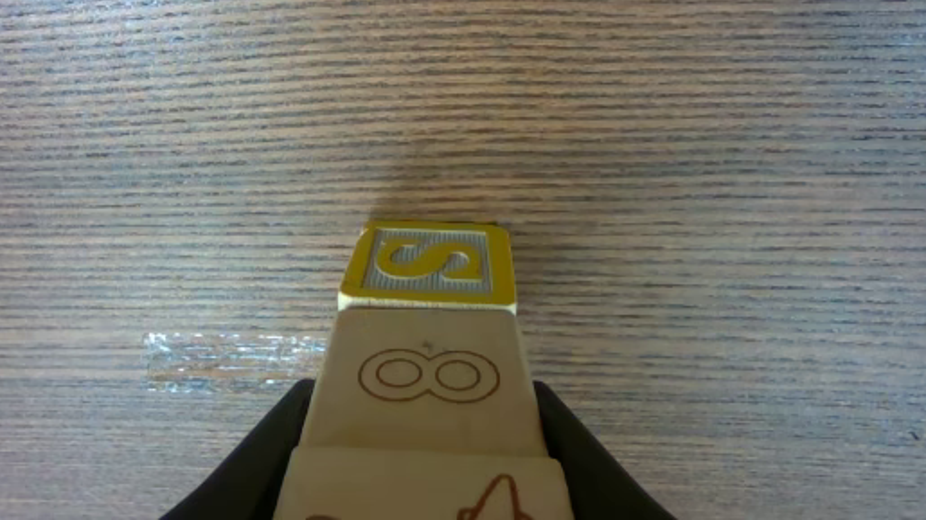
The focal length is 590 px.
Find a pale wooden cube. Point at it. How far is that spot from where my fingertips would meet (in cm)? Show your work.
Where the fingertips would meet: at (421, 408), depth ≈ 9.5 cm
Pale wooden cube: at (425, 382), depth ≈ 8.1 cm
Forward = object depth - fingertip depth = 8.1 - 9.5 = -1.4 cm
Right of the fingertips ≈ 0.1 cm
Down from the fingertips ≈ -0.9 cm
Straight-line distance = sqrt(forward^2 + right^2 + down^2) = sqrt((-1.4)^2 + 0.1^2 + (-0.9)^2) = 1.7 cm
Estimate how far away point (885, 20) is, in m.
0.102
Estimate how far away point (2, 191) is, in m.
0.128
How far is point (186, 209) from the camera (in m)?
0.126
